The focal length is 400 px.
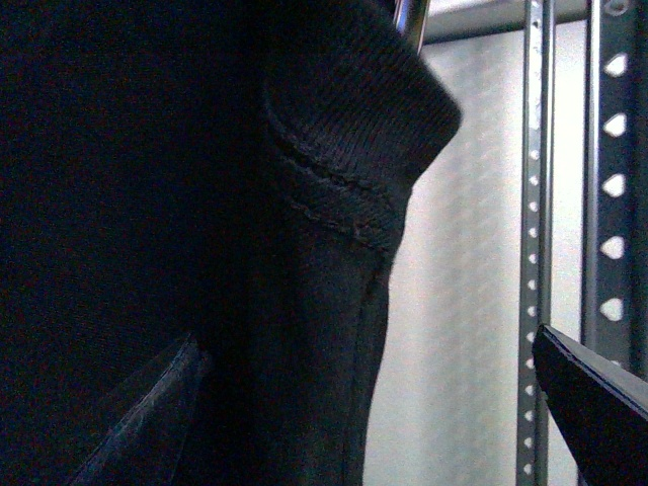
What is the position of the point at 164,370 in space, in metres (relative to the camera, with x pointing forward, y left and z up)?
(0.083, 0.033, -0.025)

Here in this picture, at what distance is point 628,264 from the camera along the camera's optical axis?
0.340 m

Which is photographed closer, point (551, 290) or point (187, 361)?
point (187, 361)

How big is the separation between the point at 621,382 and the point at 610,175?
13.31 inches

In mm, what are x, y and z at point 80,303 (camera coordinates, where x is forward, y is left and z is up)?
(104, 63, -14)

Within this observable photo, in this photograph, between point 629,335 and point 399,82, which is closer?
point 399,82

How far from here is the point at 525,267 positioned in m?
0.805

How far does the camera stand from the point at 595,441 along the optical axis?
0.080 meters

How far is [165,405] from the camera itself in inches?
3.20

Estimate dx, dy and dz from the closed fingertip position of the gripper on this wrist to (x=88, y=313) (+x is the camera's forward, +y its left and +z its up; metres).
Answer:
(0.004, 0.069, 0.005)

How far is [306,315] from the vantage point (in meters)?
0.071

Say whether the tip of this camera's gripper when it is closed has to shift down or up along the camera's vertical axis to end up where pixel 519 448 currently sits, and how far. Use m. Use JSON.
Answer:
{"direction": "down", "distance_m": 0.374}

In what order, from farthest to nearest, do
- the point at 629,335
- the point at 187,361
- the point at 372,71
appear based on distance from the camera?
the point at 629,335, the point at 187,361, the point at 372,71

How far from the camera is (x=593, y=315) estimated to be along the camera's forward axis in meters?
0.349

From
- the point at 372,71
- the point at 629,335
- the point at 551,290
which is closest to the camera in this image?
the point at 372,71

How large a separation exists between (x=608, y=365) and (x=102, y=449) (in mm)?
93

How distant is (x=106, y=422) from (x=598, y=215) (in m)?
0.395

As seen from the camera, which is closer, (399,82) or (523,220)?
(399,82)

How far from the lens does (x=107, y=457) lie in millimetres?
65

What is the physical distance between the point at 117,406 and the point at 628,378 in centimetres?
9.5

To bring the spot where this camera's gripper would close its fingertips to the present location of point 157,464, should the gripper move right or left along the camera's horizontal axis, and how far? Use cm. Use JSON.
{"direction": "left", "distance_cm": 4.1}

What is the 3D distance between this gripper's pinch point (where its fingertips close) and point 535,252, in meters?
0.815

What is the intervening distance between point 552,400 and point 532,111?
0.856 metres

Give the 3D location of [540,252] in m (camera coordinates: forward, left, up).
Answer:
(0.793, -0.427, -0.009)

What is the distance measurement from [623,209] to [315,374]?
374mm

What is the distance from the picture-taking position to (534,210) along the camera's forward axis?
80.7 cm

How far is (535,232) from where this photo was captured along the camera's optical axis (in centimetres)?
80.4
